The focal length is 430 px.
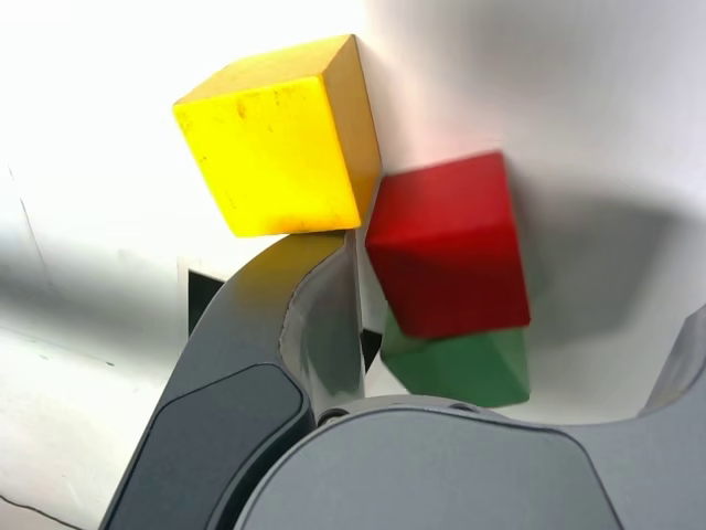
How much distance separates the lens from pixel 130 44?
0.14 meters

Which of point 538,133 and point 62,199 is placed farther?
point 62,199

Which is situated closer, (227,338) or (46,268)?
(227,338)

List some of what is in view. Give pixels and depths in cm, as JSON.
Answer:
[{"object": "small red block", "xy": [451, 245], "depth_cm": 11.4}, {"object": "green block", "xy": [469, 362], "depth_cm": 14.0}, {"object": "yellow block", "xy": [278, 136], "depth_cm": 10.0}]

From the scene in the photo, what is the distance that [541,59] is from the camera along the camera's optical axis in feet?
0.38

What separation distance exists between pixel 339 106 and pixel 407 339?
7.9 centimetres

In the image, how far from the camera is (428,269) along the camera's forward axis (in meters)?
0.12

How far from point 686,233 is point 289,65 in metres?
0.14

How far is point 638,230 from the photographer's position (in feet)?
0.47

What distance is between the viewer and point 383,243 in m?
0.12

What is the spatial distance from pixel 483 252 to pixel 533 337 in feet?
0.30

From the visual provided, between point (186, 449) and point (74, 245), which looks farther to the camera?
point (74, 245)

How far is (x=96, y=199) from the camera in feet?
0.60

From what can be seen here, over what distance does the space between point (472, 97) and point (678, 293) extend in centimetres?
10.7

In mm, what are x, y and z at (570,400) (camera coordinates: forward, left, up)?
(207, -107, -65)

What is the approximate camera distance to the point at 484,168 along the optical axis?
0.422 ft

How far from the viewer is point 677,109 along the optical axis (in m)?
0.12

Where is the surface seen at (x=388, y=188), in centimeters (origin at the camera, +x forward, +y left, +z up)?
(14.0, -1.3, 2.5)
